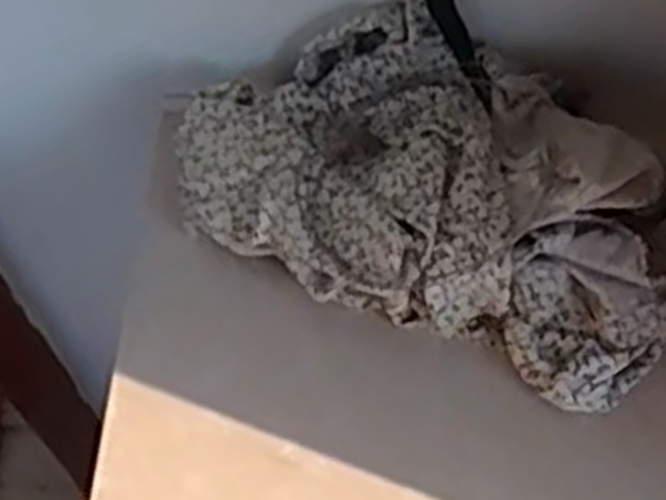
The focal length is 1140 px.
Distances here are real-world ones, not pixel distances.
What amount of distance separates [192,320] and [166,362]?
0.080 feet

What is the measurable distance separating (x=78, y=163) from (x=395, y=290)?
0.36 metres

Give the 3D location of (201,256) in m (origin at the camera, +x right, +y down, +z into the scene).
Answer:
(-0.066, 0.004, 0.592)

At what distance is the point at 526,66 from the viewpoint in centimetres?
59.0

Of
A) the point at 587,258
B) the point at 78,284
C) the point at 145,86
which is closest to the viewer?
the point at 587,258

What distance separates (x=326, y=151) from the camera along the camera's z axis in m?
0.59

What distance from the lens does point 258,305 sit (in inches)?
22.79

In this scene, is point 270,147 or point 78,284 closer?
point 270,147

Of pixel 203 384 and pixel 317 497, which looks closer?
pixel 317 497

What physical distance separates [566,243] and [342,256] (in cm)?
10.6

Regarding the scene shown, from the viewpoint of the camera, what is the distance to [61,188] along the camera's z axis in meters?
0.83

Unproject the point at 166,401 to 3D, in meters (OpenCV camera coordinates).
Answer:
(-0.078, 0.072, 0.548)

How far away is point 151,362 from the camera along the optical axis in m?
0.59

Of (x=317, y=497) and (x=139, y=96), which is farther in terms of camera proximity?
(x=139, y=96)

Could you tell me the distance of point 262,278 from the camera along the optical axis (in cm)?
57.7

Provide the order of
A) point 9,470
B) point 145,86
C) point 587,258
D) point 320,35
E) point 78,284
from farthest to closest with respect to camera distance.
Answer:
1. point 9,470
2. point 78,284
3. point 145,86
4. point 320,35
5. point 587,258

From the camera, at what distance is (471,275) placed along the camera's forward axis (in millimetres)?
522

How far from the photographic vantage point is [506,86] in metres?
0.56

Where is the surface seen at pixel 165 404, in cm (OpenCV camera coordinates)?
(-7.9, 7.3, 54.9)

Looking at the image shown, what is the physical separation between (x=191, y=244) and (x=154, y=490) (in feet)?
0.43

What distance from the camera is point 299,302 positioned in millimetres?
572

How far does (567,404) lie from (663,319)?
60mm

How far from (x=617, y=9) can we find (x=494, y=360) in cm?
19.0
